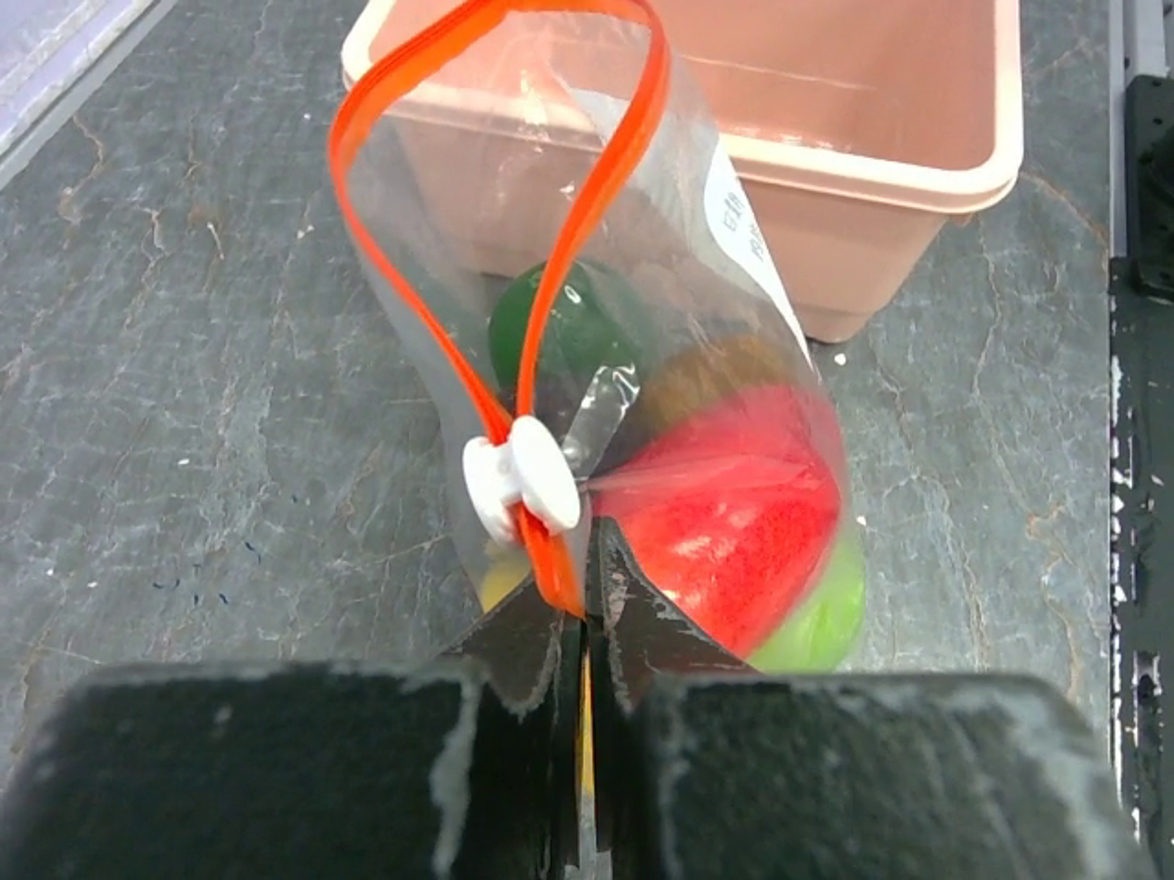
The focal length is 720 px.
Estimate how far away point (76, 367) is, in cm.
40.6
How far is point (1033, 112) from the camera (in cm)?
50.2
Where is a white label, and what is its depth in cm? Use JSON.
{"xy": [730, 220], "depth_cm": 18.5}
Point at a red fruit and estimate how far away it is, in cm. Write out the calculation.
Pixel: (723, 508)
Edge pixels: (686, 423), (811, 583)
Size in pixels = sqrt((811 - 686)^2 + (583 - 423)^2) = 203 px
Actual size ≈ 5.6 cm
Distance = focal length * actual size / size in pixels = 720 * 5.6 / 203 = 19.9 cm
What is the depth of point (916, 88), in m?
0.408
